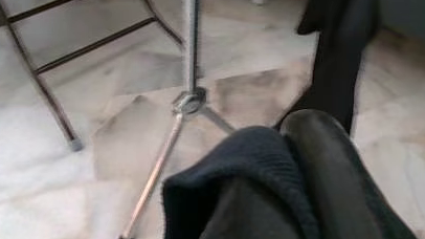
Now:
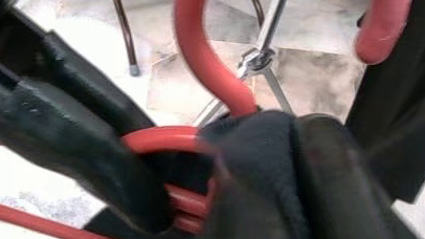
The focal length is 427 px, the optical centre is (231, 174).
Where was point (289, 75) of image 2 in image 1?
[235, 104]
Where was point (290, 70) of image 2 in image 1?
[234, 98]
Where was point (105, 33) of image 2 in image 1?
[36, 116]
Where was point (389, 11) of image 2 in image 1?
moved
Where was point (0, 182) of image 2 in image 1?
out of view
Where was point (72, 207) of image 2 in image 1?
out of view
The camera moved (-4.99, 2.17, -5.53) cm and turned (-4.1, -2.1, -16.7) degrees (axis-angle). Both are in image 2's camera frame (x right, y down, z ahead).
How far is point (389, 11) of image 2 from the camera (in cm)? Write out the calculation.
Match in image 1: it moved, so can't triangulate
Estimated depth ≈ 9.0 cm
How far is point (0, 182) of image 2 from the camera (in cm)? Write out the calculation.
Match in image 1: out of view, so can't triangulate
Estimated depth ≈ 93.4 cm
